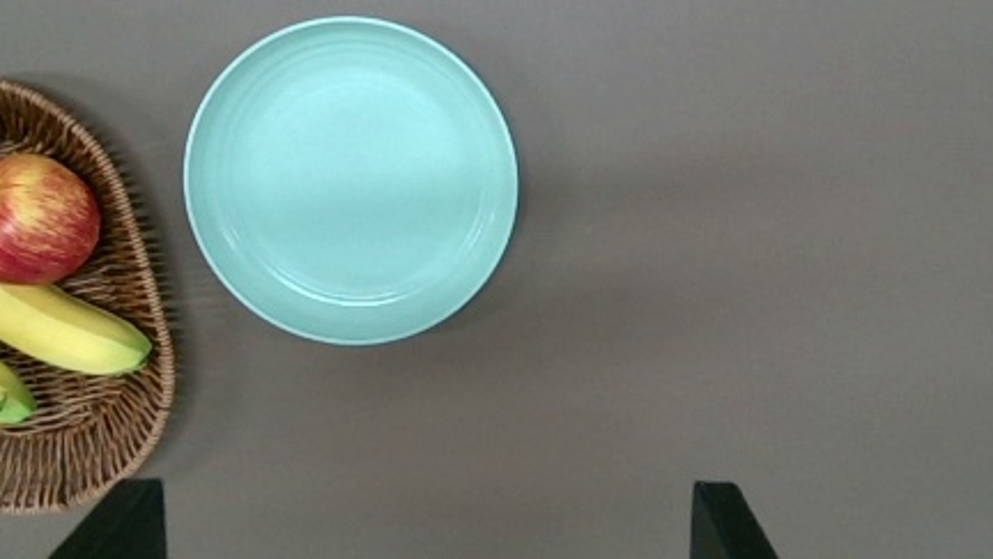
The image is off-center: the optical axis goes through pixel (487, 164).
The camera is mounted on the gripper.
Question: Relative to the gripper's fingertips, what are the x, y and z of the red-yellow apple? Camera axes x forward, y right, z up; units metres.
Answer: (0.314, -0.240, 0.030)

